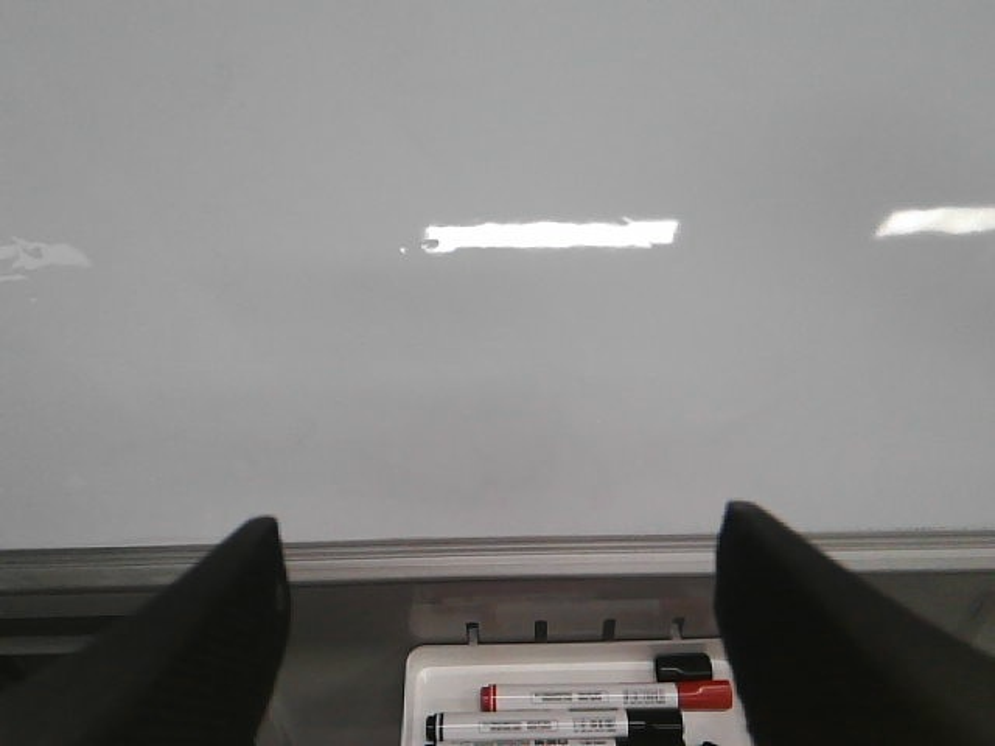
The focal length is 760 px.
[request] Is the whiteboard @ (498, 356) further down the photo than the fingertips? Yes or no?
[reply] no
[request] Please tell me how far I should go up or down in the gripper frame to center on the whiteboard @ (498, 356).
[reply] down: 0.044 m
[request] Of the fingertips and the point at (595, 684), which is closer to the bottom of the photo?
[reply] the point at (595, 684)
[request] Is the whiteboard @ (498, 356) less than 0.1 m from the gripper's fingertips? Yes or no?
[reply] no
